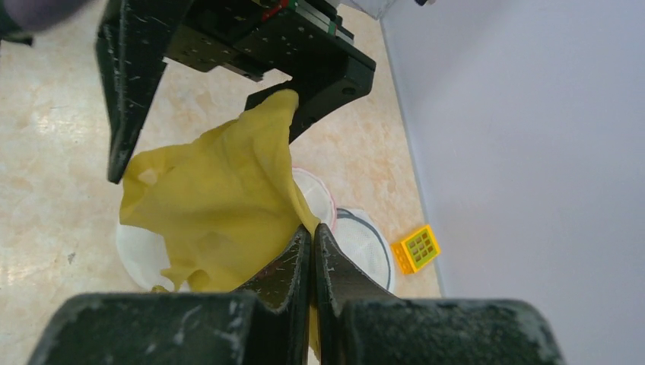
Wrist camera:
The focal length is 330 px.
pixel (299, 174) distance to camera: 55.6 centimeters
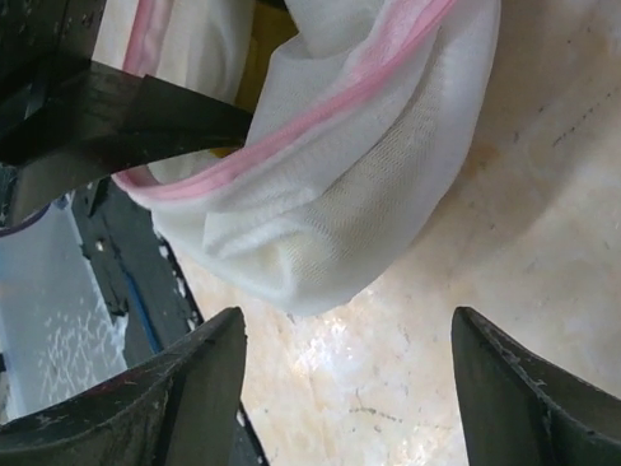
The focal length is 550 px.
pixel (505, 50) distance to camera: 17.4 centimeters
